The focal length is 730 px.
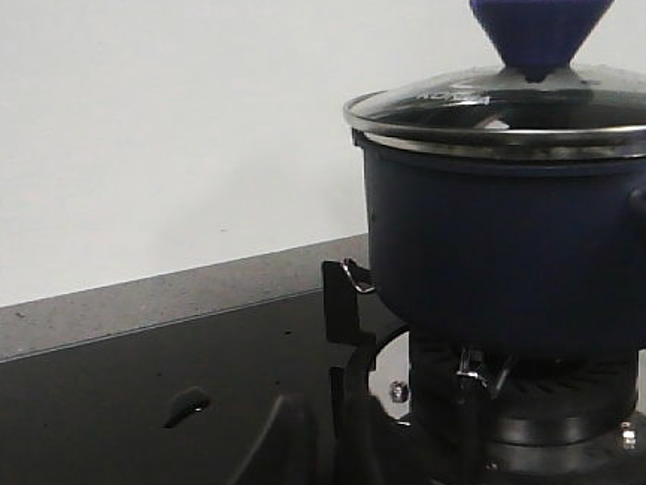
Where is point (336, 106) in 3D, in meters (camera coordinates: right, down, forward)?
(0.011, -0.106, 0.575)

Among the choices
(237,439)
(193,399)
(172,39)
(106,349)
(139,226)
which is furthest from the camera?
(139,226)

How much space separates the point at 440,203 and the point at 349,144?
32.0 centimetres

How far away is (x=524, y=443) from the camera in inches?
12.32

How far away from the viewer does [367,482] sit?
0.082 metres

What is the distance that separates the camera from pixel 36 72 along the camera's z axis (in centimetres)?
49.8

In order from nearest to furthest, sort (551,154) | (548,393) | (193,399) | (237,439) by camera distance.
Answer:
1. (551,154)
2. (548,393)
3. (237,439)
4. (193,399)

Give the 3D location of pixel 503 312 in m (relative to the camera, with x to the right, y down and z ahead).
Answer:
(0.069, 0.027, 0.280)

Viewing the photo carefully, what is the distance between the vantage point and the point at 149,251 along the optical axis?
568 mm

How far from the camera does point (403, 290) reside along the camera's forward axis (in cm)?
30.9

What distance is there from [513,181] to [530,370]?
0.098m

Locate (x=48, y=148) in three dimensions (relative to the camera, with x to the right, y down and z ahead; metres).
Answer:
(-0.191, -0.066, 0.517)

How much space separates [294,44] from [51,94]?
176 millimetres

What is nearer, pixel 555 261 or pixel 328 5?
pixel 555 261

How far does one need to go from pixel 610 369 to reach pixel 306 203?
31.9 centimetres

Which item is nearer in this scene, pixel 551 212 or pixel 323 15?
pixel 551 212

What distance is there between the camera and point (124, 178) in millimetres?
542

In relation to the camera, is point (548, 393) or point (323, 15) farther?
point (323, 15)

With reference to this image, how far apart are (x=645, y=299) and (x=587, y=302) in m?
0.022

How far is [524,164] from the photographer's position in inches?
9.99

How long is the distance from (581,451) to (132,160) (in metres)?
0.367

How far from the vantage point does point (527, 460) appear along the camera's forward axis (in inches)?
12.22

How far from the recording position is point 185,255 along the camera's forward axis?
579mm
